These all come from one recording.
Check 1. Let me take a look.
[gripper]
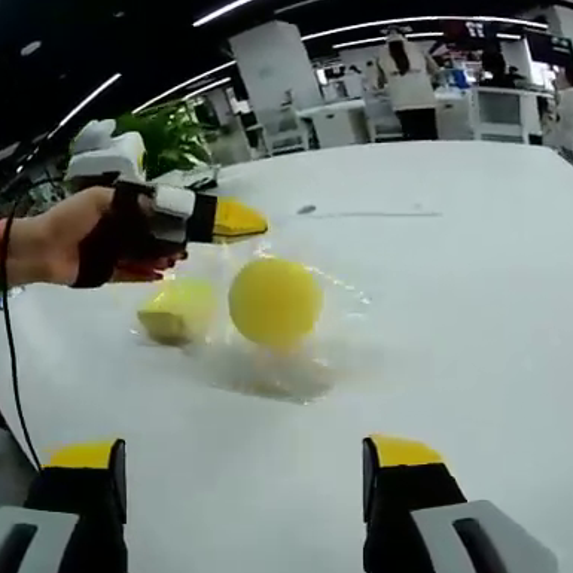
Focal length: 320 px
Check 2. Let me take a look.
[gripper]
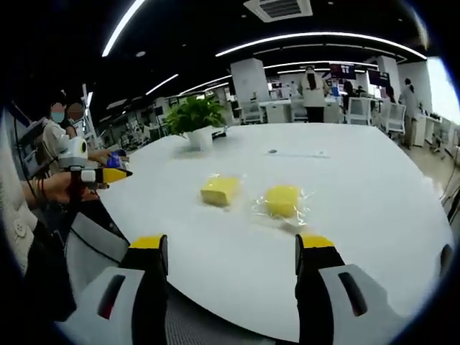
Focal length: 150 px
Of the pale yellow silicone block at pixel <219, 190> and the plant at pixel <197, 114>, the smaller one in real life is the pale yellow silicone block.
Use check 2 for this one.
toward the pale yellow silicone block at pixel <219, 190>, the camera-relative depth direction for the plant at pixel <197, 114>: closer
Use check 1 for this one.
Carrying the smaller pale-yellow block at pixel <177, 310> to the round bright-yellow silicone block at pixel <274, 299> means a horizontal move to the right in the frame.
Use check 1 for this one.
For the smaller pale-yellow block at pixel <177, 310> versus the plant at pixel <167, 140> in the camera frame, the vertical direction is down.
